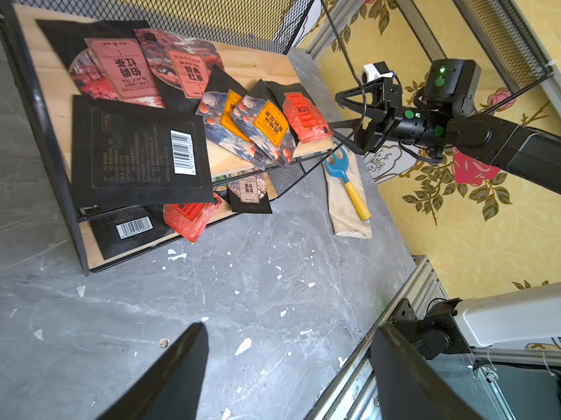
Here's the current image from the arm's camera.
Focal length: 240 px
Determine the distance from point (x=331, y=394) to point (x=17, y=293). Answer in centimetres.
42.1cm or so.
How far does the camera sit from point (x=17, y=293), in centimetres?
I'd say 23.7cm.
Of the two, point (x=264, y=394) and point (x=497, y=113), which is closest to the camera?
Point (x=264, y=394) is closer.
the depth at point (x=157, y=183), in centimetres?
Somewhere near 17.5cm.
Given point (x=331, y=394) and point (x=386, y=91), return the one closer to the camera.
That would be point (x=386, y=91).
